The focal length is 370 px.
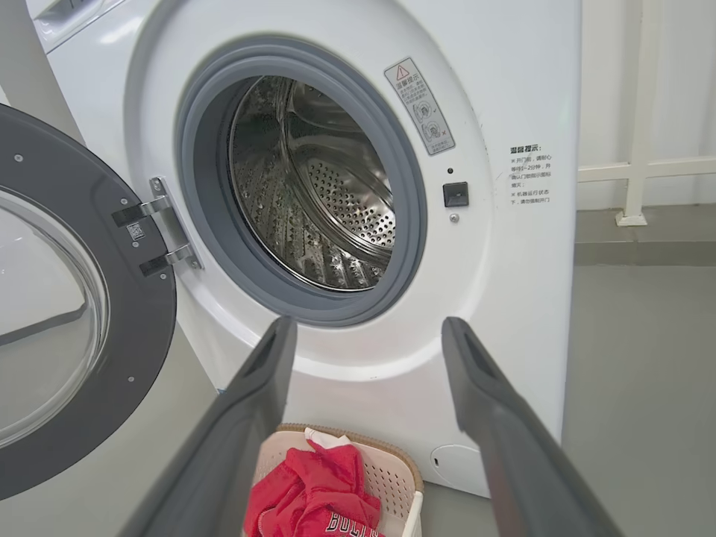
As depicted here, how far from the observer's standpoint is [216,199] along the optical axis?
477mm

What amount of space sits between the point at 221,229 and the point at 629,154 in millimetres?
904

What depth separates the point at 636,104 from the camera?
0.78 m

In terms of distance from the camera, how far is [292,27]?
30.5 cm

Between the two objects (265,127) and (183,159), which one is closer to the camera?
(183,159)

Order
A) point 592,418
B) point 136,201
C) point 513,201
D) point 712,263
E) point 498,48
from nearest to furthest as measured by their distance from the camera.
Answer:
point 498,48 → point 513,201 → point 136,201 → point 592,418 → point 712,263

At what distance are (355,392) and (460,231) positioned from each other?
0.26 m

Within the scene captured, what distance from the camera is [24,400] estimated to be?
392mm

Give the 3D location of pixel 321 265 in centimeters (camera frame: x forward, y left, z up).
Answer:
(70.9, 6.8, 0.4)

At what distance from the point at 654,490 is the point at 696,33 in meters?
0.88

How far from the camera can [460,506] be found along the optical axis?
0.48 metres

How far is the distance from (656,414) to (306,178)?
2.286 feet

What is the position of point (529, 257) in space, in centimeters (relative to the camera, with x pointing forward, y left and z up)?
(29.7, -14.1, 0.8)

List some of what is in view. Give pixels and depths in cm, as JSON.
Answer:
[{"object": "red clothes", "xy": [313, 500], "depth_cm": 37.2}, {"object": "basket", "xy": [394, 477], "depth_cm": 45.1}, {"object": "white railing", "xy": [641, 165], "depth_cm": 81.6}, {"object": "white washing machine", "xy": [521, 89], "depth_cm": 24.6}]

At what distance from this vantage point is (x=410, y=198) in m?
0.33

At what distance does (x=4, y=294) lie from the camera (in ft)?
1.19

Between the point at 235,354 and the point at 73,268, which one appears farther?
the point at 235,354

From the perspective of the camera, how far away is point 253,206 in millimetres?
573
